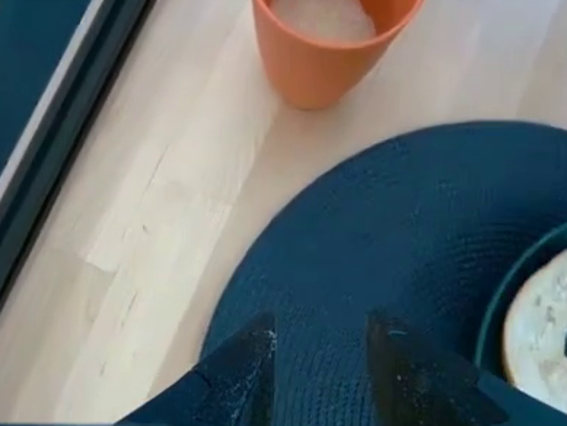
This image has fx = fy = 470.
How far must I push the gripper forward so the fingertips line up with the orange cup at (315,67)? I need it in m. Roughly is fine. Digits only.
0.14
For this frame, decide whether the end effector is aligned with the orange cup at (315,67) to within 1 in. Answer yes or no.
No.
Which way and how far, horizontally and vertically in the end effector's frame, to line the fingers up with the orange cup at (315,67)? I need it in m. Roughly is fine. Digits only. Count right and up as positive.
[0.01, 0.06]
